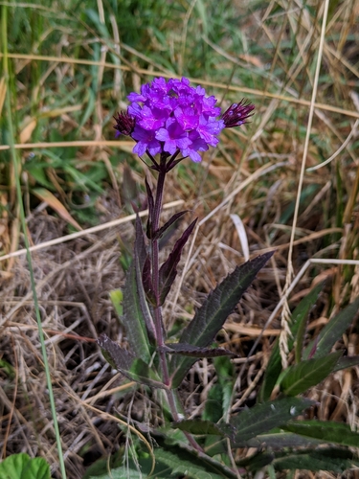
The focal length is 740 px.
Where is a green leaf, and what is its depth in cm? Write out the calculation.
Pixel: (138, 302)
Endpoints: (136, 219), (140, 357)
Size in the image = sqrt((140 - 136)^2 + (357 - 219)^2) = 138 px
Physical size: about 6.6 cm
Depth = focal length * physical size / size in the image = 740 * 6.6 / 138 = 35.4 cm
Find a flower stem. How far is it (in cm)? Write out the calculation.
Pixel: (156, 292)
Endpoints: (162, 154), (193, 447)
Size in the image = sqrt((193 - 162)^2 + (447 - 154)^2) = 295 px
Physical size: about 13.2 cm
Depth = focal length * physical size / size in the image = 740 * 13.2 / 295 = 33.1 cm
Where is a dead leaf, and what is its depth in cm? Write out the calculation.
Pixel: (56, 205)
Endpoints: (35, 188), (81, 229)
Size in the image = sqrt((81 - 35)^2 + (229 - 188)^2) = 62 px
Physical size: about 3.9 cm
Depth = focal length * physical size / size in the image = 740 * 3.9 / 62 = 46.5 cm
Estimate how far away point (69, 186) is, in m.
0.50
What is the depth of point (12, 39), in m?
0.52
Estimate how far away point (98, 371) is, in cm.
41.7
